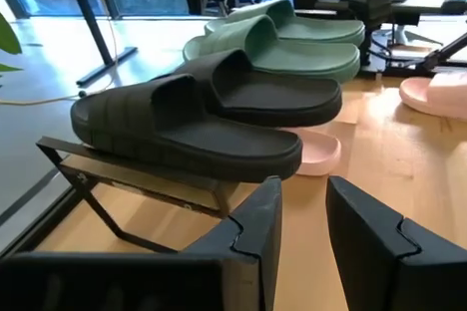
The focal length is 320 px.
**Question:** distance gripper fingertips→the green slide at 279,56? Tell me briefly.
**Answer:** Around 36.1 centimetres, I'd say.

**Question:** Do we move right or left to line up with the askew black slide at 144,121? Tell me briefly.
**Answer:** I'm going with left.

**Question:** How far does the hand have to reach forward to get level with the askew black slide at 144,121? Tell me briefly.
**Answer:** About 16.2 centimetres.

